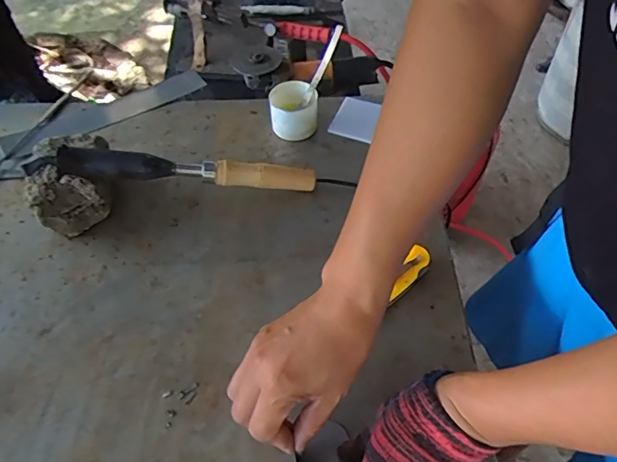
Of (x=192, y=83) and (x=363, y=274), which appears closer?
(x=363, y=274)

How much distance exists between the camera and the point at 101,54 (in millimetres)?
1916

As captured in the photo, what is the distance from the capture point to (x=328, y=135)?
71.0 cm

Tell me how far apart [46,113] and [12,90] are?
31.30 inches

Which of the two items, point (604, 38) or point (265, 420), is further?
point (265, 420)

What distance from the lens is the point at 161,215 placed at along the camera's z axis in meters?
0.622

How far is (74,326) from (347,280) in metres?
0.321

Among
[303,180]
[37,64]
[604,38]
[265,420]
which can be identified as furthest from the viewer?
[37,64]

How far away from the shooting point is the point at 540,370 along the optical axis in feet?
1.074

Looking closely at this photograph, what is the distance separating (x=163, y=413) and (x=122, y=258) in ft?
0.633

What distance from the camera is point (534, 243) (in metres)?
0.618

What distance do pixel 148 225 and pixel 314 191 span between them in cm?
20.8

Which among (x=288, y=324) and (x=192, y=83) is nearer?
(x=288, y=324)

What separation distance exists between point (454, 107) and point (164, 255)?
367 mm

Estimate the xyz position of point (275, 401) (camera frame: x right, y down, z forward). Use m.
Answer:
(-0.023, 0.121, 0.359)

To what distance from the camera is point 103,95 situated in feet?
5.725

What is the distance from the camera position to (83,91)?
1.775 meters

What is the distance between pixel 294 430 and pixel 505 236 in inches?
52.20

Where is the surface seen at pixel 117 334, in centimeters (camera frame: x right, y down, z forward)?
(-19.9, 10.8, 52.5)

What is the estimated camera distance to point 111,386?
0.493 metres

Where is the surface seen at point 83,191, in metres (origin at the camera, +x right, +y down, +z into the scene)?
(-0.252, -0.044, 0.565)

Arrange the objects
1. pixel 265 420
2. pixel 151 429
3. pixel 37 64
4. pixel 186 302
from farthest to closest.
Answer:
1. pixel 37 64
2. pixel 186 302
3. pixel 151 429
4. pixel 265 420

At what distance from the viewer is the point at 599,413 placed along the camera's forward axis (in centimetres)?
28.0
